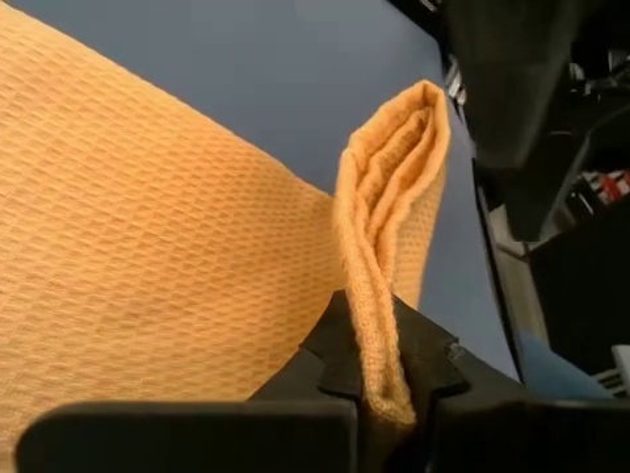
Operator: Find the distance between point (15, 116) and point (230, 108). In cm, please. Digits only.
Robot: 8.4
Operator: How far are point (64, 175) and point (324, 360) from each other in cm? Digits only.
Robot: 9.8
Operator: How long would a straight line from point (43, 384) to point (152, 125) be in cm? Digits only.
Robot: 8.5
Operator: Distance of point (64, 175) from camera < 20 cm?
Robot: Yes.
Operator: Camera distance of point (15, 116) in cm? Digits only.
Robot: 12.1
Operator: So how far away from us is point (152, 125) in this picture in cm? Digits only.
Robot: 14.3
